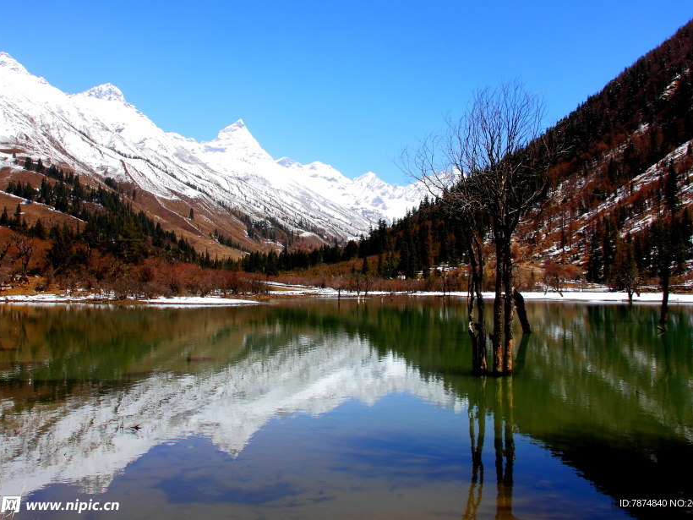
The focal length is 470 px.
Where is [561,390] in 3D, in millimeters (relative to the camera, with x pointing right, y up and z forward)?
(7443, -4502, 15868)

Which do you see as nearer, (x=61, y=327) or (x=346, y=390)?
(x=346, y=390)

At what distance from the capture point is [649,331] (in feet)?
109

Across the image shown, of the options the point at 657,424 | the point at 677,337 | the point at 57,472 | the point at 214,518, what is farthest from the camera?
the point at 677,337

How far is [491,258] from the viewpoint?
155 ft

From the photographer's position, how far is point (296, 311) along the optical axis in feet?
213

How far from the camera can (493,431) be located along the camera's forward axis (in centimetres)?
1163

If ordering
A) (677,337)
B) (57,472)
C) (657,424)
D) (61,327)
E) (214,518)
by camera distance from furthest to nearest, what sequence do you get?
(61,327) > (677,337) > (657,424) > (57,472) > (214,518)

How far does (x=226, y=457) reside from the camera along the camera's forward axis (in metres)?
10.3

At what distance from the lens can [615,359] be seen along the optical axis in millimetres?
21823

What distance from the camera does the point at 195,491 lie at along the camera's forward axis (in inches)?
334

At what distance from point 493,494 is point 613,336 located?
27.9 meters

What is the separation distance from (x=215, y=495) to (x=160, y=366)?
584 inches

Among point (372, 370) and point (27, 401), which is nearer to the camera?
point (27, 401)

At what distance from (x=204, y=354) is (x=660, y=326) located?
3323 centimetres

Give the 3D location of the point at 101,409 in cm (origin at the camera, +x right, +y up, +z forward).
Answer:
(-709, -436, 1417)

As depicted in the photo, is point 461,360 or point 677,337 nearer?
point 461,360

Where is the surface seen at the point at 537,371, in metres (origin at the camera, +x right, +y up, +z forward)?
(8.07, -4.70, 19.38)

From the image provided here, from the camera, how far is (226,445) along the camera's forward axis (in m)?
11.1

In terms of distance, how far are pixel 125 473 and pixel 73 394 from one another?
8104mm

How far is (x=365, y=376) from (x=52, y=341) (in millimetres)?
21967

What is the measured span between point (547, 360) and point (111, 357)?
21487 mm

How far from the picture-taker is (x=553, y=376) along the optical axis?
18218 millimetres
